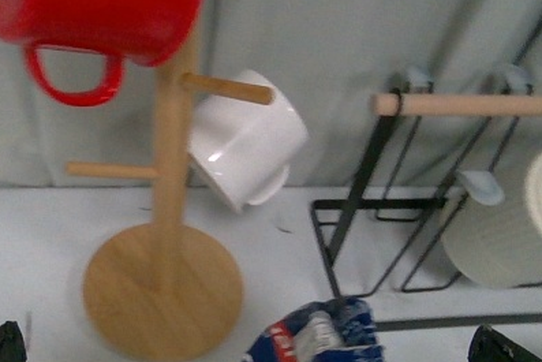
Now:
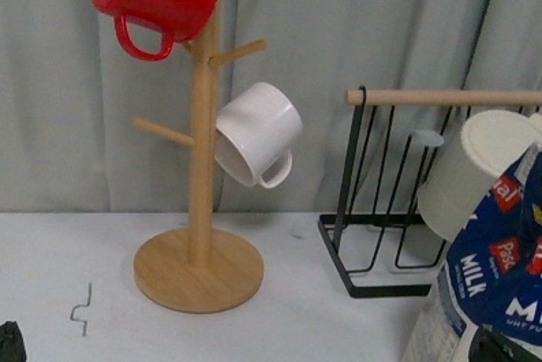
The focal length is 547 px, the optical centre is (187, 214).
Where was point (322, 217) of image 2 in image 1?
[318, 204]
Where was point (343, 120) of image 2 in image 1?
[359, 92]
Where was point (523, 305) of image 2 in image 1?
out of view
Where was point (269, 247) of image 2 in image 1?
[250, 248]
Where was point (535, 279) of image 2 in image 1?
out of view
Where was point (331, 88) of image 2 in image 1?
[349, 62]
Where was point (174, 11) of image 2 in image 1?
[123, 36]
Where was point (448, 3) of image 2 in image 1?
out of view
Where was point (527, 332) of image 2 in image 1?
out of view
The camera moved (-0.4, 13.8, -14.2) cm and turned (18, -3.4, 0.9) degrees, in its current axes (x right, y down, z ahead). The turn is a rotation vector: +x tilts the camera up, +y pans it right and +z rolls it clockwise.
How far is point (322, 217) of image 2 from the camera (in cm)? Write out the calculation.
In image 1: (318, 204)
Lens distortion: small
With the camera's turn undone = (318, 204) rotated by (-18, 3.4, -0.9) degrees = (361, 380)
Shift in y = 380 - 217 = 163 px
Pixels from centre = 380 - 214 = 166 px
Depth = (focal length * move down - pixels from centre * move ahead) / shift = (547 * 13.8 - 166 * (-14.2)) / 163 = (7548.6 - (-2357.2)) / 163 = 9905.8 / 163 = 60.8 cm
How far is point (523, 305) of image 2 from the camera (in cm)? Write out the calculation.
In image 1: out of view, so can't triangulate
Depth ~ 29.2 cm
